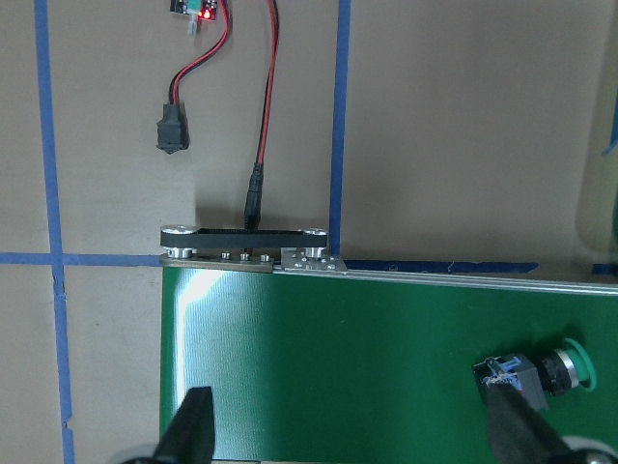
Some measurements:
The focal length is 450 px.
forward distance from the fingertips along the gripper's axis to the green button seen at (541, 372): 16.4 cm
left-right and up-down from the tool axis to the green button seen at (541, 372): 15.5 cm right, 6.4 cm down
